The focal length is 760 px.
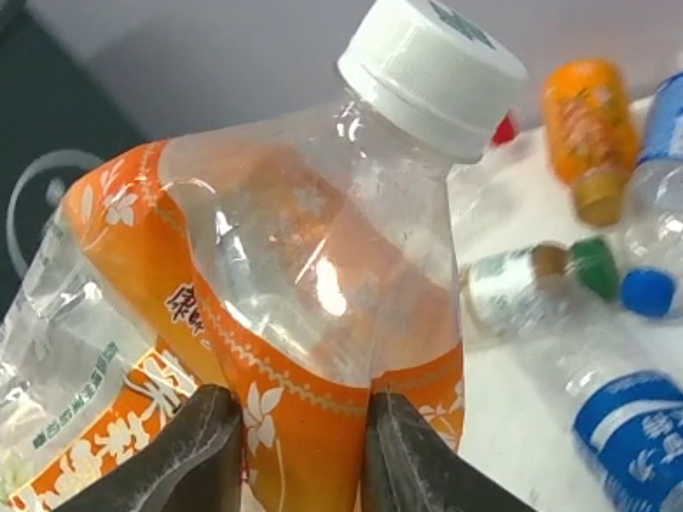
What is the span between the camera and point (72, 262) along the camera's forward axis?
17.3 centimetres

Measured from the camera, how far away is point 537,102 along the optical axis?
2.135 ft

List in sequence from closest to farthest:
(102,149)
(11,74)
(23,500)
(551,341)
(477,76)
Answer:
(477,76)
(23,500)
(551,341)
(11,74)
(102,149)

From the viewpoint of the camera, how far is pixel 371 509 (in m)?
0.128

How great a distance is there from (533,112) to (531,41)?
0.069 meters

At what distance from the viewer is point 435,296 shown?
14.7 cm

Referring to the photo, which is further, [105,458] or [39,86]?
[39,86]

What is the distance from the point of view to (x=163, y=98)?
774 mm

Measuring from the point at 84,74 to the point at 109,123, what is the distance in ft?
0.148

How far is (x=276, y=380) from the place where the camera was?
0.132m

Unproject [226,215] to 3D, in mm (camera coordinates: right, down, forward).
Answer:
(-22, -8, 146)

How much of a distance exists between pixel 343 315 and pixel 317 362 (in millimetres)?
10

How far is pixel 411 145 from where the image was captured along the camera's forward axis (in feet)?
0.486

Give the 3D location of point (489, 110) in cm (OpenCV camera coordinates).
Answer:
(2.8, -2.7, 14.7)

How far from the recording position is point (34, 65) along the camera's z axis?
2.023 ft

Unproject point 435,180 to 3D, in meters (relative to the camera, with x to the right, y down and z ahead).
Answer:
(0.018, -0.014, 0.151)

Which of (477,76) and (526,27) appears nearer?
(477,76)

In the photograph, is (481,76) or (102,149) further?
(102,149)

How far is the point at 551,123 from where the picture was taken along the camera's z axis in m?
0.576

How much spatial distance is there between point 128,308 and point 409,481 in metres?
0.089

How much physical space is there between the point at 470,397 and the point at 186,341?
40.5 centimetres

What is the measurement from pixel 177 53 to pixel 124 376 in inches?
23.75

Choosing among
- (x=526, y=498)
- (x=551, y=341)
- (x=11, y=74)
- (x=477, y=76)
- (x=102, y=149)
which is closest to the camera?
(x=477, y=76)
